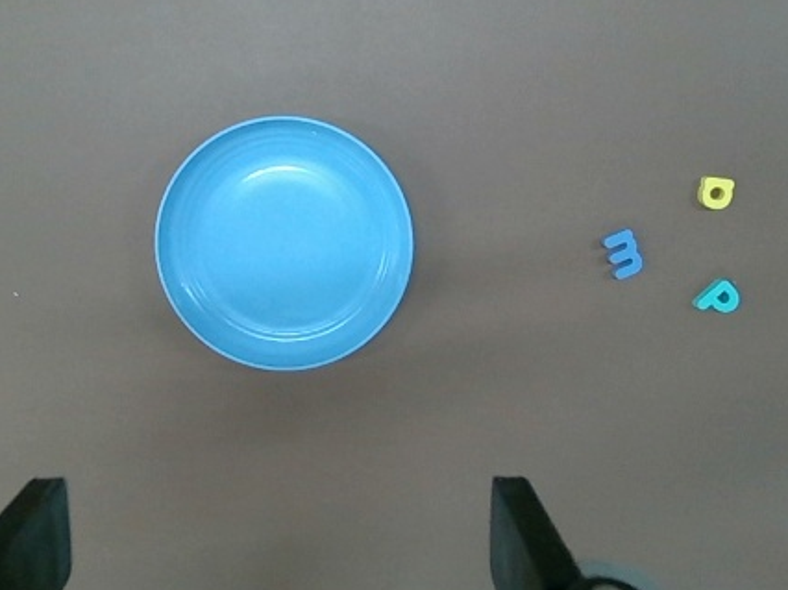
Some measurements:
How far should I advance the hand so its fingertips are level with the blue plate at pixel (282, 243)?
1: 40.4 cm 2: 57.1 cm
1
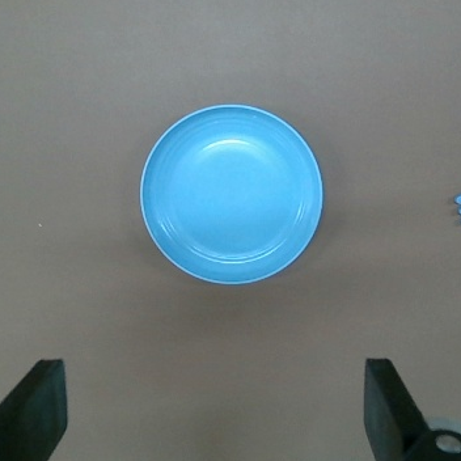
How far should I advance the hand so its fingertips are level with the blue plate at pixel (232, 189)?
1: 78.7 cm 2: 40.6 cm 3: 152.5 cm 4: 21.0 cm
2
